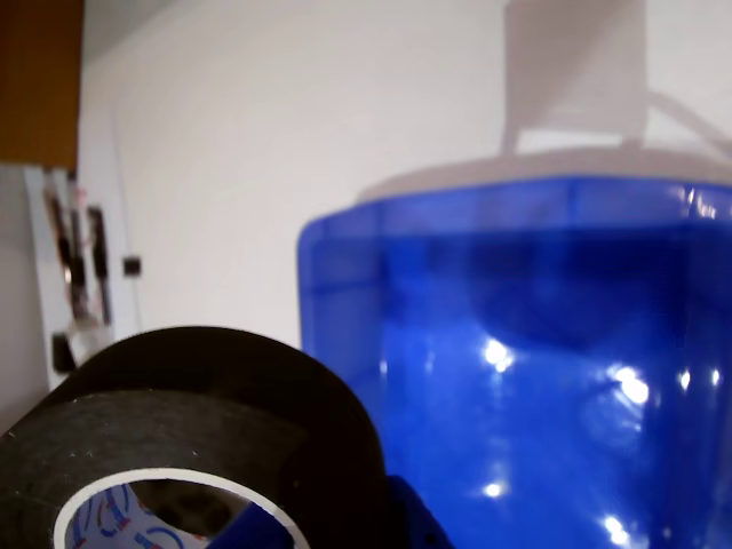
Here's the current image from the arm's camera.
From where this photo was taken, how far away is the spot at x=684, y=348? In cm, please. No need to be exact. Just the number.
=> 12
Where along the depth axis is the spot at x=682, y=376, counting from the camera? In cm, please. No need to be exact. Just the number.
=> 13
